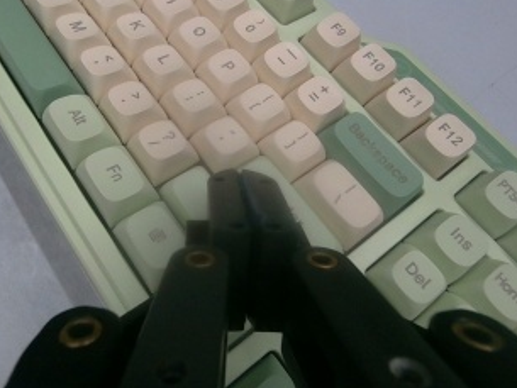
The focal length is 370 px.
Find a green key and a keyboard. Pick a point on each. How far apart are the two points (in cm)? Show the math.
Green key: pixel (360, 146), depth ≈ 12.3 cm
Keyboard: pixel (155, 87), depth ≈ 12.9 cm
Difference across the image ≈ 7.3 cm
Depth difference = 12.9 - 12.3 = 0.6 cm
Distance = √(difference across the image² + depth difference²) = √(7.3² + 0.6²) = 7.3 cm
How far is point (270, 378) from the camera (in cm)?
9.4
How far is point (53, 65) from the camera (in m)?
0.125
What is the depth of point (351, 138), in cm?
12.4
